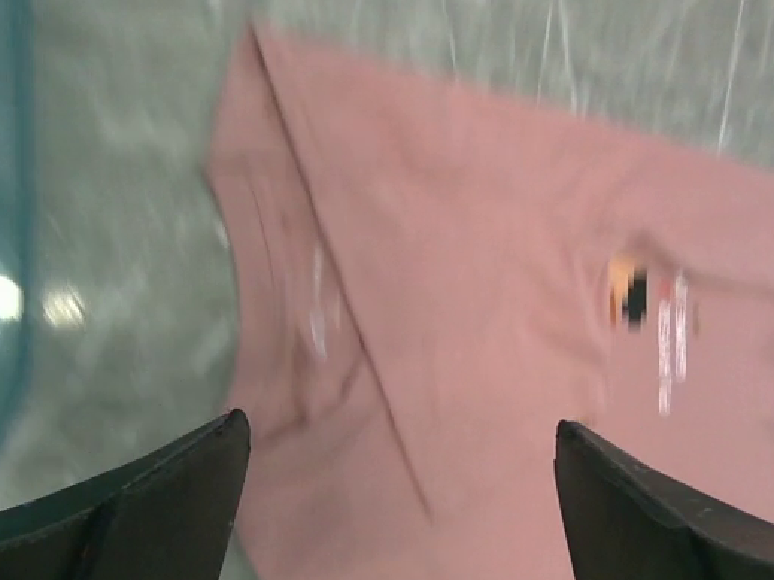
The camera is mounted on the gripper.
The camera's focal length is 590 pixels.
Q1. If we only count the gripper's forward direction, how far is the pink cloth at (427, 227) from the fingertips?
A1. 19.2 centimeters

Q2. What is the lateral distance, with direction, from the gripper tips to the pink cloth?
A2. Right by 0.6 centimeters

